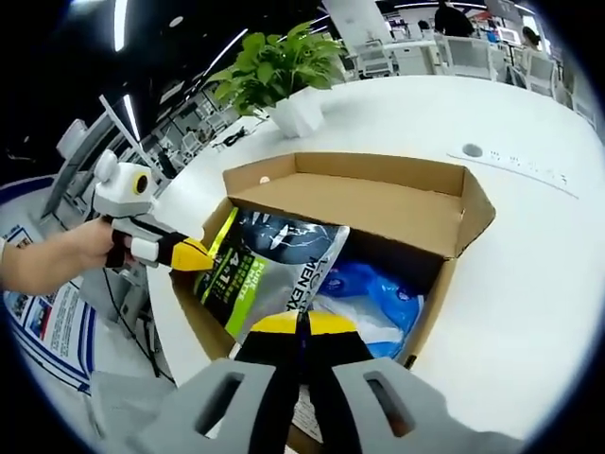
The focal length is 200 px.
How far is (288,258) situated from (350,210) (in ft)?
0.243

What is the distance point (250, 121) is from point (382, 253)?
1.212m

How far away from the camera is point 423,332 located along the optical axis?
3.07 inches

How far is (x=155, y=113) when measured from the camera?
3846 mm

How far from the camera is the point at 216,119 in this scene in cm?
464.0

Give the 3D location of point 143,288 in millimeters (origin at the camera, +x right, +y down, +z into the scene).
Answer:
(-1410, 567, 1258)

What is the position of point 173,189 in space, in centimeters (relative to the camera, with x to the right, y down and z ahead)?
(-79.4, -20.7, 101.6)

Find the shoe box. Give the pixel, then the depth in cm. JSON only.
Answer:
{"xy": [378, 200], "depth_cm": 20.2}

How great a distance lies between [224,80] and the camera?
40.3cm

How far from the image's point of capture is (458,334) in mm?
121

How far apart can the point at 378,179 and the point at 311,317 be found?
230mm

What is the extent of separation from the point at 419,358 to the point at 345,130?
477 millimetres

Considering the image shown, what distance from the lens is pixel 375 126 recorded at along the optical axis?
0.403 m

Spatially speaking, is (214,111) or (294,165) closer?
(294,165)

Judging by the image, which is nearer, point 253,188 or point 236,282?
point 236,282

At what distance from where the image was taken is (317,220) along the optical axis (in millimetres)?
171

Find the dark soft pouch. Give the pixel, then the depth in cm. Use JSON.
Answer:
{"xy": [268, 269], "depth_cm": 15.8}

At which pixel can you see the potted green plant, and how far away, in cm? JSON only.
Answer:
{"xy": [284, 66], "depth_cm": 37.5}

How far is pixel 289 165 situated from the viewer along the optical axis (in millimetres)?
367

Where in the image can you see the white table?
(529,275)

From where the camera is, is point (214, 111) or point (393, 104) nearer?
point (393, 104)
